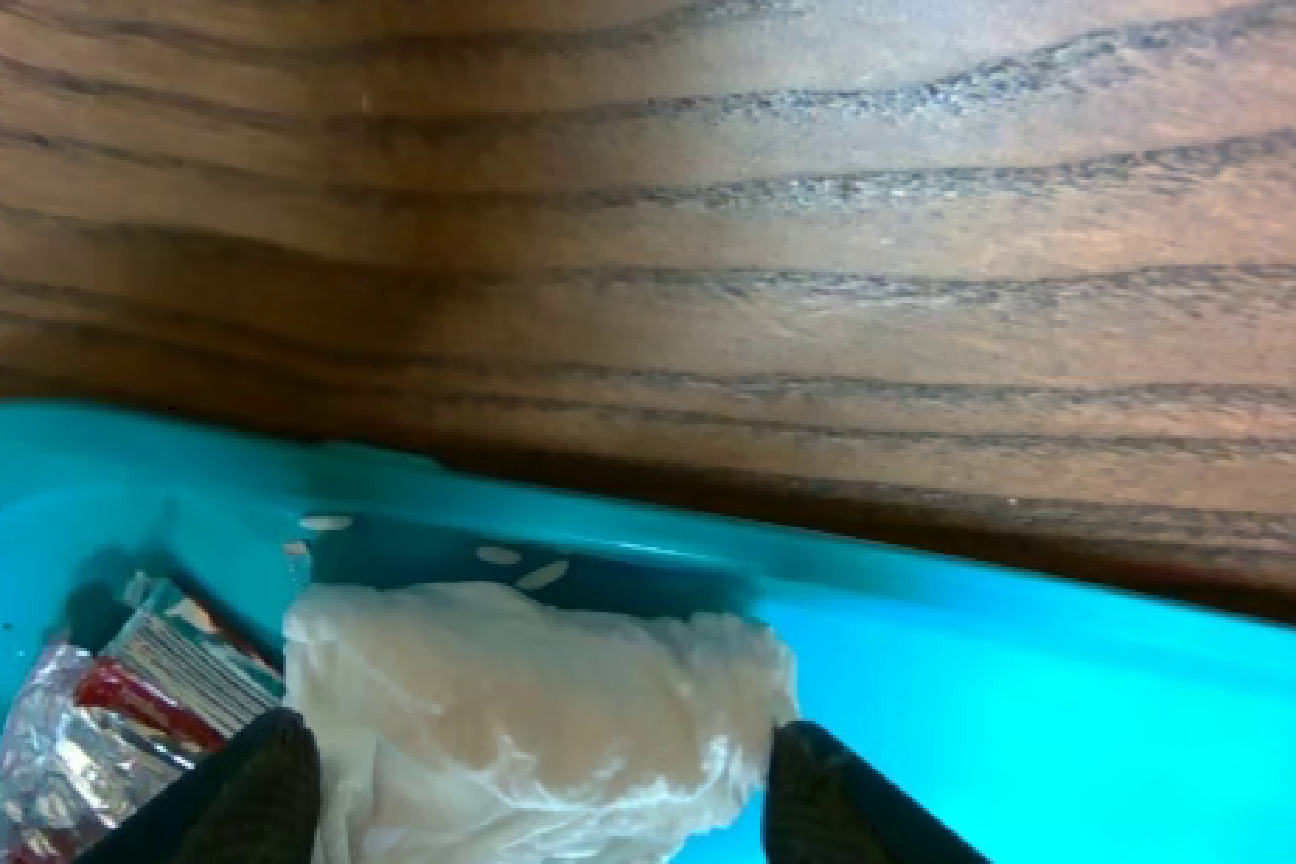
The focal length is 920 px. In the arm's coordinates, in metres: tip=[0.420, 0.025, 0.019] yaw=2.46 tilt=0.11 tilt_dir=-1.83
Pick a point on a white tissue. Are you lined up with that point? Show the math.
White tissue: pixel (545, 736)
Where the gripper would land: (535, 756)
Error right in the image ~ 0.001 m
Error up in the image ~ 0.003 m
Image right, in the arm's axes = (cos(yaw), sin(yaw)) = (cos(2.46), sin(2.46)) = (-0.777, 0.630)
Image up, in the arm's axes = (-sin(yaw), cos(yaw)) = (-0.630, -0.777)
Move = error right * image right + error up * image up = 0.001 * (-0.777, 0.630) + 0.003 * (-0.630, -0.777) = (-0.003, -0.002) m
New position = tip + move = (0.420, 0.025) + (-0.003, -0.002) = (0.417, 0.023) m
Length of the move = sqrt((-0.003)**2 + (-0.002)**2) = 0.004 m
Lined up (within 0.02 m)? 0.004 < 0.02, so yes
